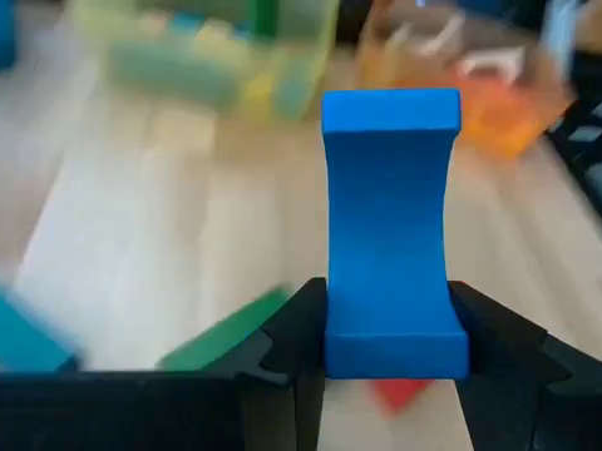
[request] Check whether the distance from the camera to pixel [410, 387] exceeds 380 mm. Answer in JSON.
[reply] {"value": false}
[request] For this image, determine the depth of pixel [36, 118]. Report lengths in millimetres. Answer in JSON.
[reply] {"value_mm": 303}
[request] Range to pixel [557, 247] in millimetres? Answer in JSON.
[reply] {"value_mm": 304}
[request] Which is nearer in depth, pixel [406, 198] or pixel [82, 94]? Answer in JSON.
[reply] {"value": "pixel [406, 198]"}
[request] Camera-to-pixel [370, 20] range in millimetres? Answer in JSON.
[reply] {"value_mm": 358}
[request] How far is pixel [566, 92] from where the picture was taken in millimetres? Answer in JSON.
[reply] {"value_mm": 332}
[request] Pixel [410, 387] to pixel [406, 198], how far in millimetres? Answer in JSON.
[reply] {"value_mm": 143}
